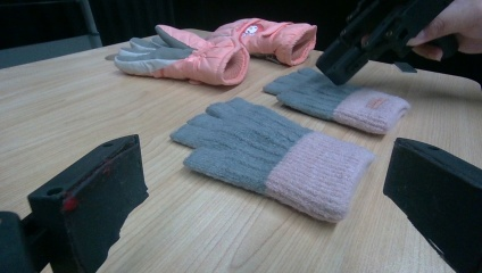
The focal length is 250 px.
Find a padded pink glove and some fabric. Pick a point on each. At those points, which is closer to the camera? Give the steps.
Padded pink glove: pixel (285, 39), depth ~ 37.2 cm
Fabric: pixel (256, 151), depth ~ 19.4 cm
Depths: 19.4 < 37.2
Closer: fabric
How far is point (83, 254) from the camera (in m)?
0.06
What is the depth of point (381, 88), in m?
0.33
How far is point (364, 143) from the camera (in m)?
0.23
